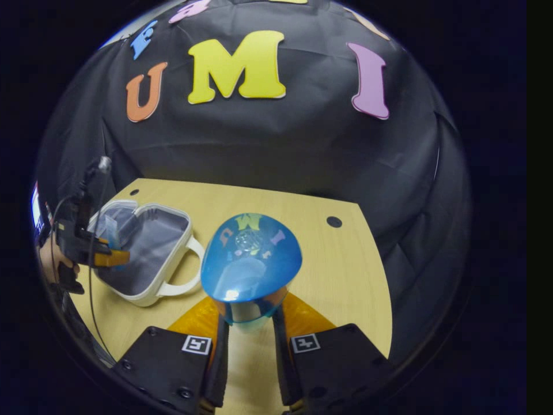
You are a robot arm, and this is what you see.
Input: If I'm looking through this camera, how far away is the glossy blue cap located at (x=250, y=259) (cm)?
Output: 6.9 cm
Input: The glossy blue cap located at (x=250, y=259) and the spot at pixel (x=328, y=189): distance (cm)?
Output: 68.6 cm
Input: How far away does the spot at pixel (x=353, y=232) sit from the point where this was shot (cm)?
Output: 55.0 cm
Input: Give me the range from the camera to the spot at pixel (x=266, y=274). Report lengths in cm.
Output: 6.6 cm
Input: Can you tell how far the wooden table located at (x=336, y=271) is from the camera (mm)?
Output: 416 mm
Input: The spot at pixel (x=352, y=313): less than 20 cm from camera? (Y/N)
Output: N
